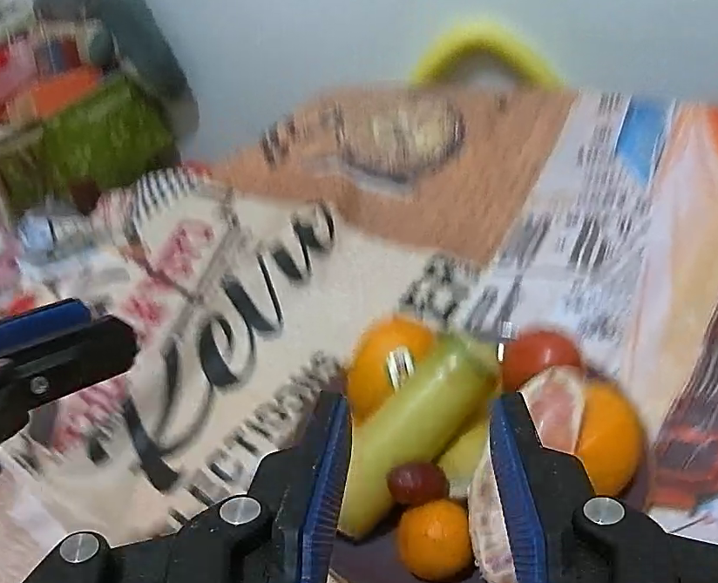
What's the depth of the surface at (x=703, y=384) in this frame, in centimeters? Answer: 26.5cm
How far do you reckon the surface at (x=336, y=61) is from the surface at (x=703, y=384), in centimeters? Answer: 127.3cm
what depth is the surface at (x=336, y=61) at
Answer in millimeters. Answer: 1323mm
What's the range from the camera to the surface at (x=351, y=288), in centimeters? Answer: 41.1cm
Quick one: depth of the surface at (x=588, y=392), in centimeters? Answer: 23.5cm
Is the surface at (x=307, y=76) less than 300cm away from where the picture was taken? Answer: yes
